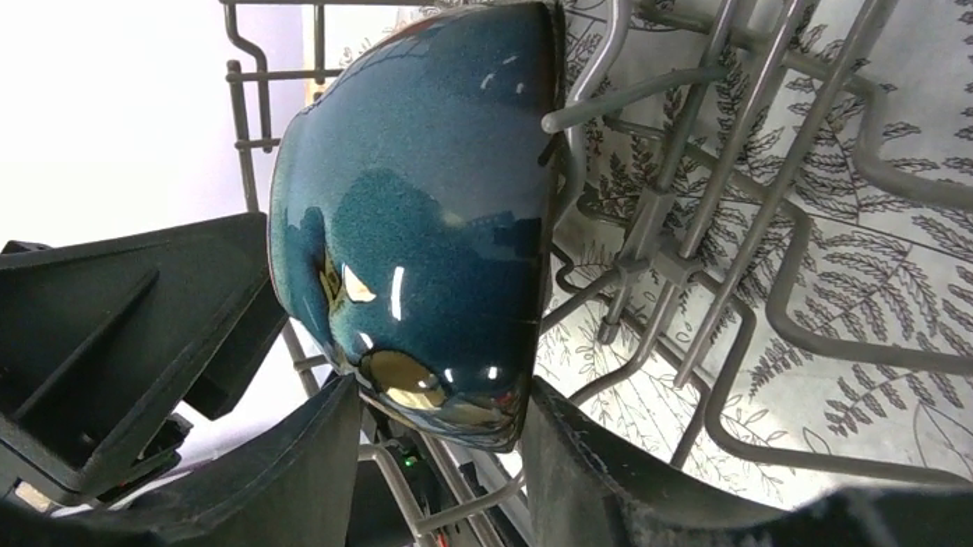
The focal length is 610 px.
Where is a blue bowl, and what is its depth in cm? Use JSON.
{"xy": [416, 175], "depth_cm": 11.8}
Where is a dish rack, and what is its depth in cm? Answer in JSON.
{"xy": [672, 257], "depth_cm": 17.4}
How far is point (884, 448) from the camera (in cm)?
13.5
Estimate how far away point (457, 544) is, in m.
0.36
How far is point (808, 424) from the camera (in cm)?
15.1
